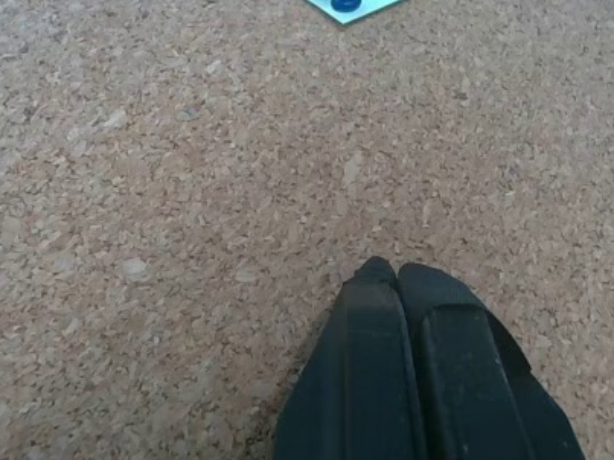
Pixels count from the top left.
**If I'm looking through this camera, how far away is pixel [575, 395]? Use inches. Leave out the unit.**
3.8

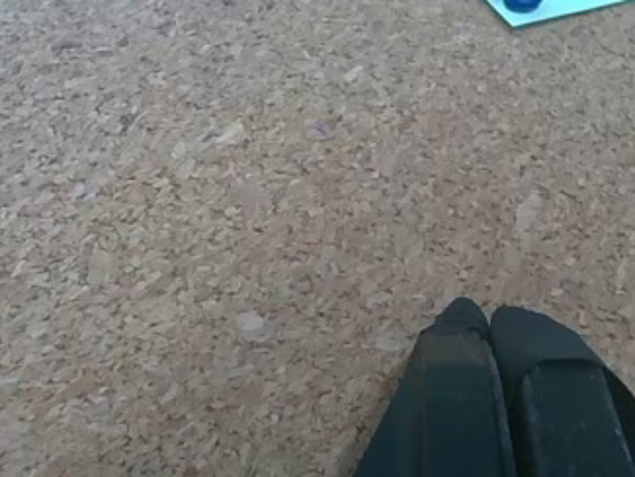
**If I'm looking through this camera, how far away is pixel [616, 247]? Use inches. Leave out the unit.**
4.5

